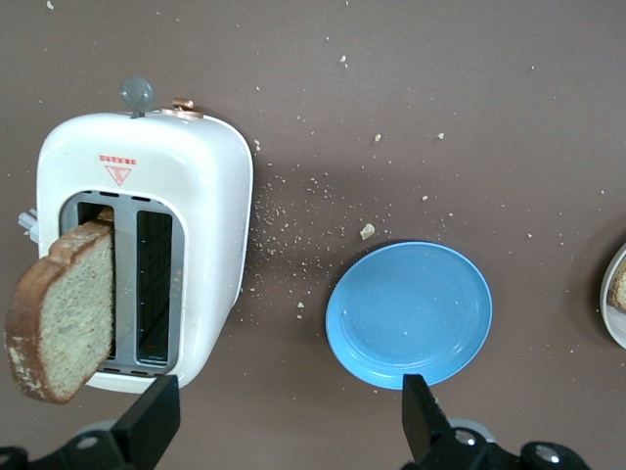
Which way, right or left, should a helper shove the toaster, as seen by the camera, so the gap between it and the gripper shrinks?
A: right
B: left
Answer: A
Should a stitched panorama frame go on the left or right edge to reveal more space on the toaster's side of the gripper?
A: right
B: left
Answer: B
